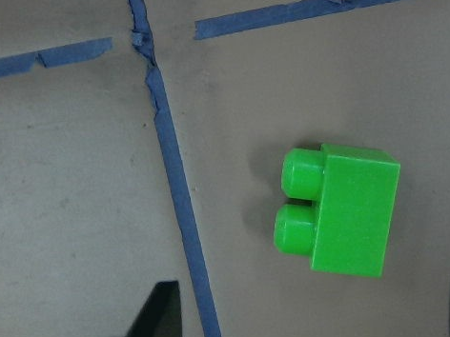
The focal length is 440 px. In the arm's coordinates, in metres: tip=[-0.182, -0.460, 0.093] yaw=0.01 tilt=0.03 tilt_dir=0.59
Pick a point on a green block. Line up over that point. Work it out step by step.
Green block: at (347, 182)
Spot straight below the gripper: (300, 227)
Offset right in the image ≈ 0.024 m
Offset up in the image ≈ 0.025 m
Image right, in the arm's axes = (cos(yaw), sin(yaw)) = (cos(0.01), sin(0.01)) = (1.000, 0.010)
Image up, in the arm's axes = (-sin(yaw), cos(yaw)) = (-0.010, 1.000)
Move = offset right × image right + offset up × image up = 0.024 × (1.000, 0.010) + 0.025 × (-0.010, 1.000) = (0.024, 0.025) m
Target = tip + move = (-0.182, -0.460) + (0.024, 0.025) = (-0.158, -0.435) m
Distance to move = √(0.024² + 0.025²) = 0.035 m
Already lined up (within 0.02 m)? 0.035 ≥ 0.02, so no
